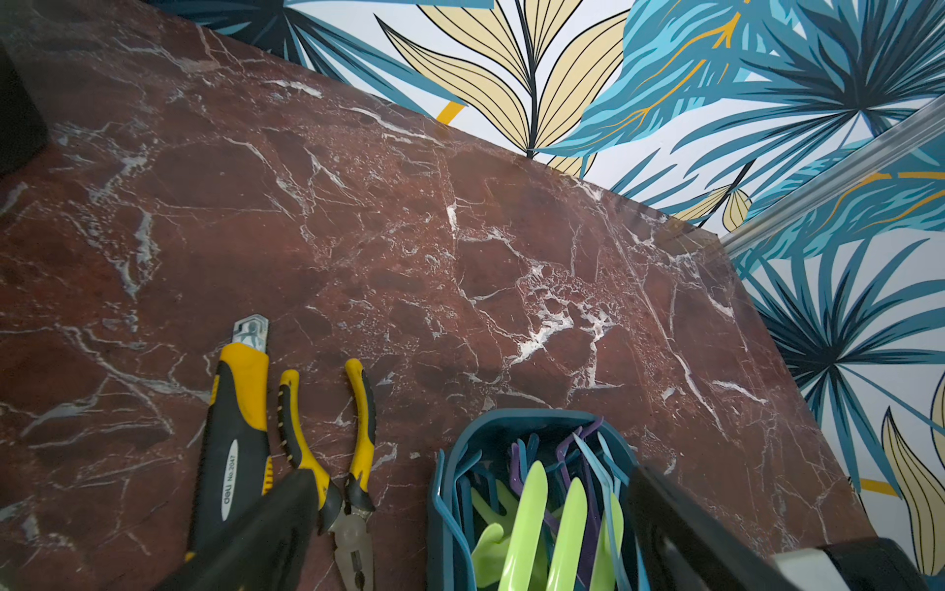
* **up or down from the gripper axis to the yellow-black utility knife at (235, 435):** down
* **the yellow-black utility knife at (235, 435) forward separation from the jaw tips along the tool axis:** 7.6 cm
